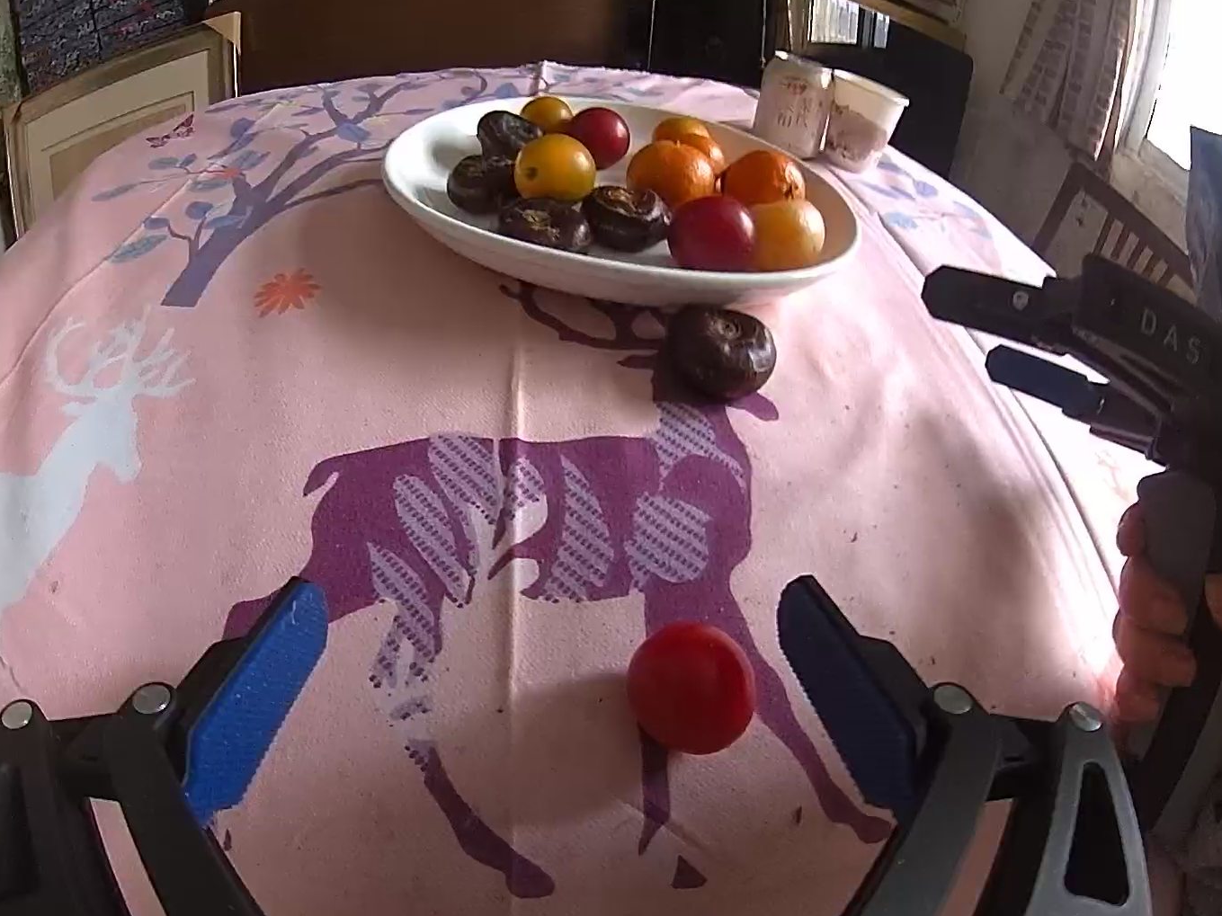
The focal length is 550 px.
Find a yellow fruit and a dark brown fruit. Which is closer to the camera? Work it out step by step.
Yellow fruit: pixel (556, 164), depth ≈ 22.6 cm
Dark brown fruit: pixel (720, 351), depth ≈ 18.5 cm
Compare the depths: 18.5 < 22.6
Closer: dark brown fruit
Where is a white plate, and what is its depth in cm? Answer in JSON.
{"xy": [421, 160], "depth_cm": 27.8}
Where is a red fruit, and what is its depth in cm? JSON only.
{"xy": [691, 680], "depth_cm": 10.7}
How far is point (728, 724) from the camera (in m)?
0.10
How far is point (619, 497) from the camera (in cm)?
16.5
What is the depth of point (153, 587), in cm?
12.8
